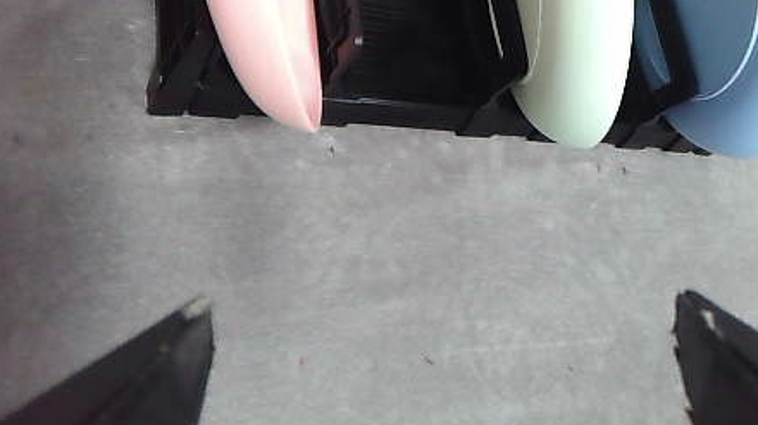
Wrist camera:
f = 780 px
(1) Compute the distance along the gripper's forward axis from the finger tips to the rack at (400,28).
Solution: 35.2 centimetres
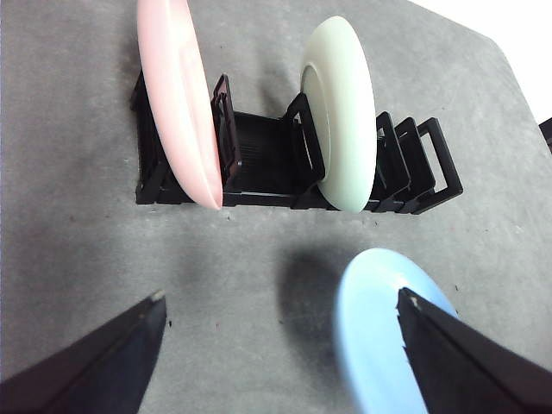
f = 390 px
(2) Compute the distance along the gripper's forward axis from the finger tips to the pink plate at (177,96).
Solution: 15.2 centimetres
